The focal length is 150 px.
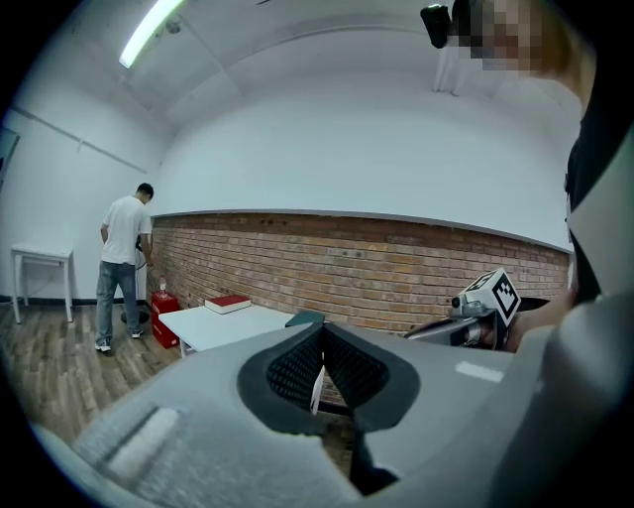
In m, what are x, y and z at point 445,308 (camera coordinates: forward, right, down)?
(0.734, 0.786, 0.347)

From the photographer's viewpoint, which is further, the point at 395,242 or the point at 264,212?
the point at 264,212

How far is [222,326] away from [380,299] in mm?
868

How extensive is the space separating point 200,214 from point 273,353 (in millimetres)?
1763

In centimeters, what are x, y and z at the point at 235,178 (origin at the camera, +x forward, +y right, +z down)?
(103.3, -66.8, -59.3)

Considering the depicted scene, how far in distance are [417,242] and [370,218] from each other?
1.073ft

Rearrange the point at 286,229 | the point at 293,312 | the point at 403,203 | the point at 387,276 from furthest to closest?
1. the point at 286,229
2. the point at 293,312
3. the point at 387,276
4. the point at 403,203

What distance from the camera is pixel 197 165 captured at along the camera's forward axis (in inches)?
47.93

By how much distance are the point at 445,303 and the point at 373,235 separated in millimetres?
628

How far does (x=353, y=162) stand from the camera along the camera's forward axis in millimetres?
821

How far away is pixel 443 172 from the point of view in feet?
2.253

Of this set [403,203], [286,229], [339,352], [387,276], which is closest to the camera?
[339,352]

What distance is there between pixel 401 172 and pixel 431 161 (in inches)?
9.17

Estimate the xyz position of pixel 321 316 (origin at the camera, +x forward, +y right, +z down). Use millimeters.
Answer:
(815, 15, 365)

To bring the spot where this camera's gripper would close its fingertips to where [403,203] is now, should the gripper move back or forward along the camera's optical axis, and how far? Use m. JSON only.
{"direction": "forward", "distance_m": 0.625}

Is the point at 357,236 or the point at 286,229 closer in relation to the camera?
the point at 357,236

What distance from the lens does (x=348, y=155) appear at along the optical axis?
83.4 cm

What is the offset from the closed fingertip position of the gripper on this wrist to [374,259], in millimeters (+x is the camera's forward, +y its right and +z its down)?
(763, 332, -10)

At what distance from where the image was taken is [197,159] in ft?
4.066

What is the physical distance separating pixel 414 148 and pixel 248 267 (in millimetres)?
1417

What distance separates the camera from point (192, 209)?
1.128 m

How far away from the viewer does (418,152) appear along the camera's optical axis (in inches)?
28.75

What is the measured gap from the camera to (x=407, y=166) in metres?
0.742

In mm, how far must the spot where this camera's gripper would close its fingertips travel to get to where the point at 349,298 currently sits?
823

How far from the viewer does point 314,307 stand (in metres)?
0.921

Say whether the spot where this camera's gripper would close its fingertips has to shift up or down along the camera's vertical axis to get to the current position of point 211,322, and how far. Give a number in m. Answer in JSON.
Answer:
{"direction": "down", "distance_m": 0.296}
